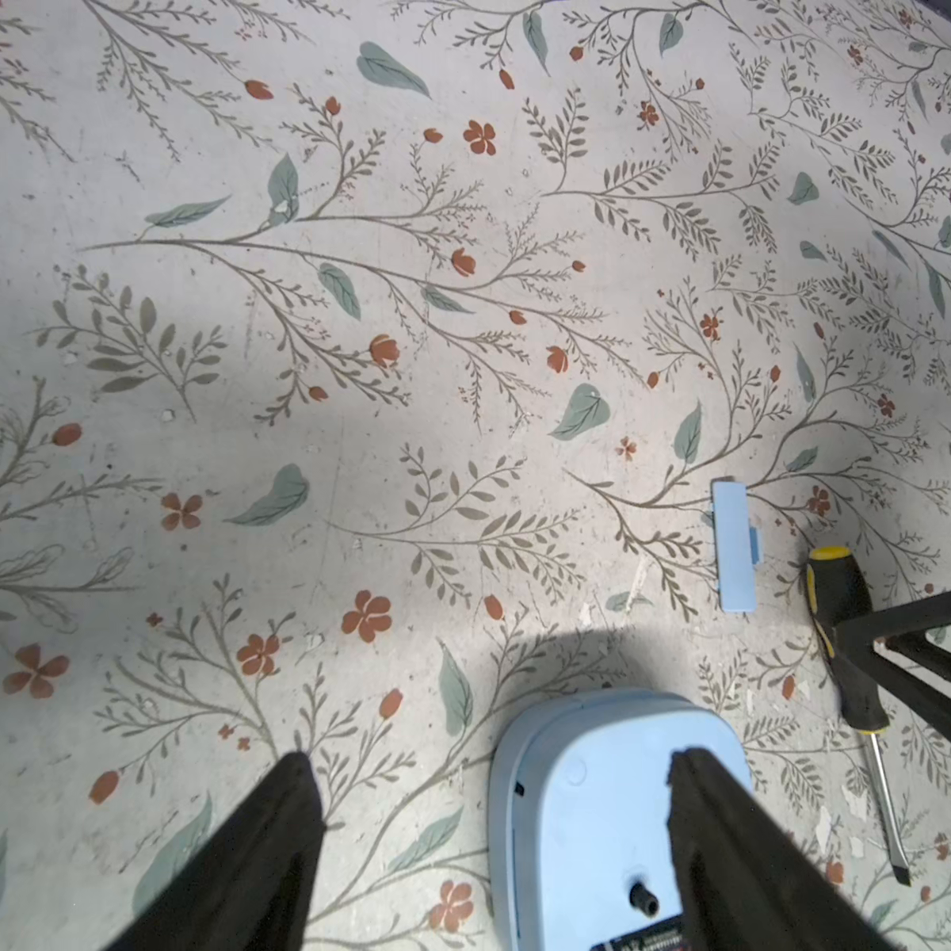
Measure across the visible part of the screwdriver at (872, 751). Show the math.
Real size: about 15.5 cm
Endpoints: (827, 547), (902, 883)
Size in the image = sqrt((902 - 827)^2 + (883 - 547)^2) = 344 px
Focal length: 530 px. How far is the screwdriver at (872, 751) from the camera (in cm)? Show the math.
Distance from the camera = focal length * real size / size in the image = 530 * 15.5 / 344 = 23.9 cm
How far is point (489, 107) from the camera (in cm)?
24.2
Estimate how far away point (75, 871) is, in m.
0.144
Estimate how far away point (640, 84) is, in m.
0.283
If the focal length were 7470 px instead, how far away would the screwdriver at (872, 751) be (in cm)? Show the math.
Distance from the camera = focal length * real size / size in the image = 7470 * 15.5 / 344 = 336.6 cm
